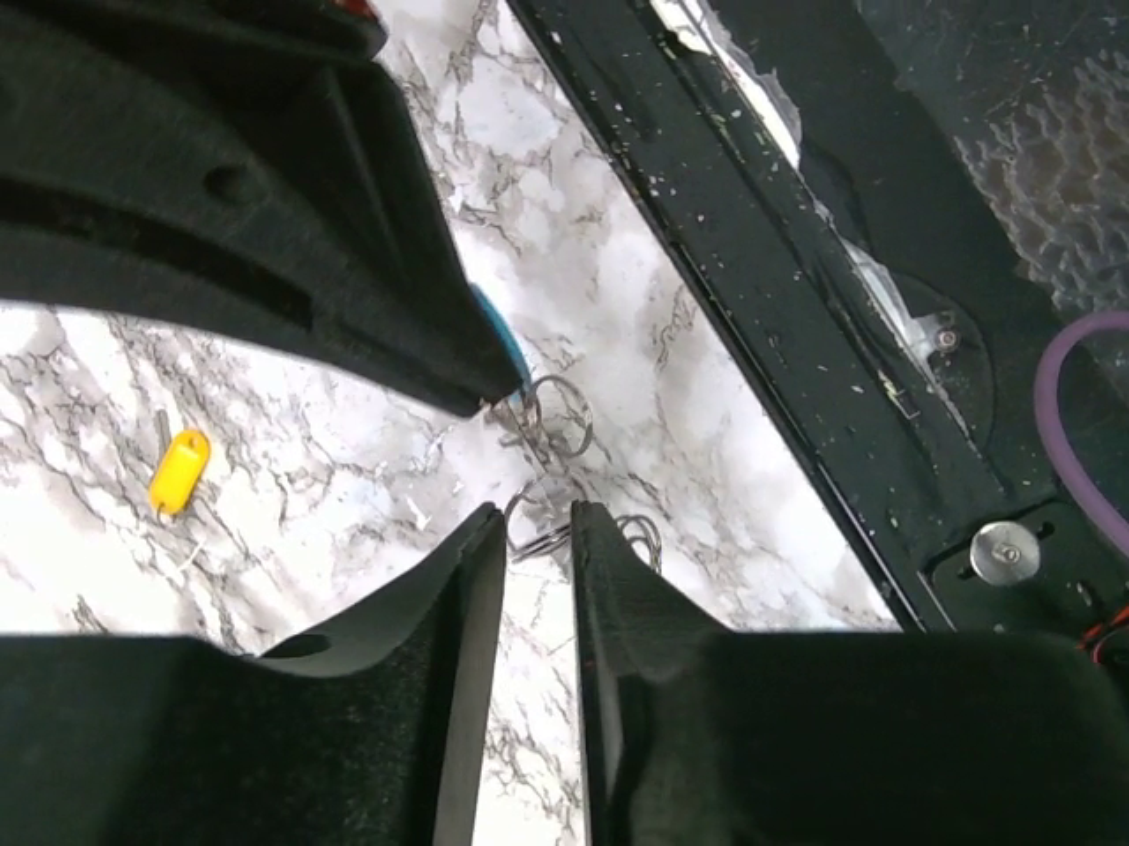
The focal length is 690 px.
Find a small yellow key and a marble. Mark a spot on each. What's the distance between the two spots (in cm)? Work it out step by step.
Small yellow key: pixel (189, 450), depth ~ 37.1 cm
Marble: pixel (336, 480), depth ~ 36.3 cm
Difference in the image plane ~ 8.4 cm
Depth difference = 37.1 - 36.3 = 0.8 cm
Straight-line distance = sqrt(difference in the image plane**2 + depth difference**2) = sqrt(8.4**2 + 0.8**2) = 8.4 cm
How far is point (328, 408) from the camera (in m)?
0.363
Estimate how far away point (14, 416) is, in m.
0.392
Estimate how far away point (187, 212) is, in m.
0.108
